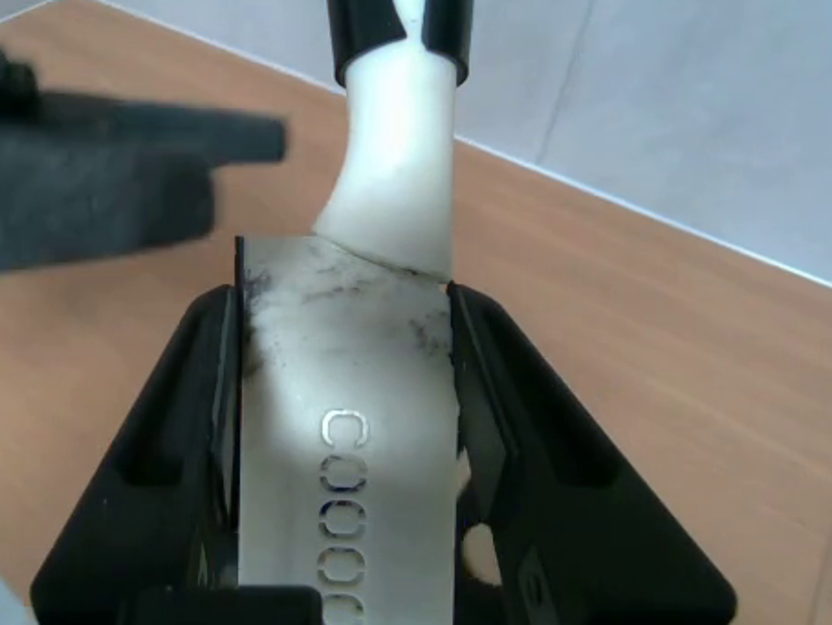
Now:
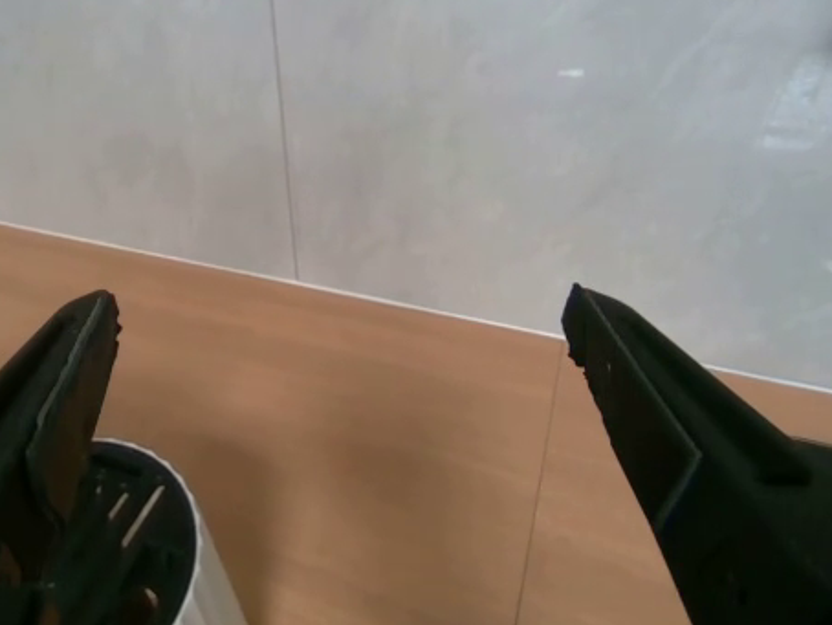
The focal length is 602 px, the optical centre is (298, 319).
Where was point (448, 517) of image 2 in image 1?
[716, 489]
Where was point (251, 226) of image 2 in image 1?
[513, 86]
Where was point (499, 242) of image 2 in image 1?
out of view
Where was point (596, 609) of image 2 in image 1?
out of view
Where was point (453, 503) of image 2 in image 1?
[724, 474]
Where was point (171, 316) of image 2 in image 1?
hidden
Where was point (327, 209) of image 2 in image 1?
[630, 80]
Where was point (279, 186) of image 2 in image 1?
[575, 37]
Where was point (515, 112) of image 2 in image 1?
out of view
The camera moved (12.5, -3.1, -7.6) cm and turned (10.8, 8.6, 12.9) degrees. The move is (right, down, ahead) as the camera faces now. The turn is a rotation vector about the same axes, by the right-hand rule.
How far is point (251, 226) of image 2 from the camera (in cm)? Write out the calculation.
Match in image 1: (513, 86)
Lens distortion: small
Corrected for the turn = (513, 86) rotated by (-10.8, -8.6, -12.9) degrees = (368, 186)
Disparity in x = 368 − 251 = 117 px
Pixels from centre = 368 − 298 = 70 px
Depth = (focal length × move right − pixels from centre × move ahead) ÷ disparity = (602 × 12.5 − 70 × (-7.6)) ÷ 117 = (7525 − (-532)) ÷ 117 = 8057 ÷ 117 = 68.9 cm
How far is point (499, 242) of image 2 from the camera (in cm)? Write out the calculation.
Match in image 1: out of view, so can't triangulate
Depth ≈ 56.1 cm
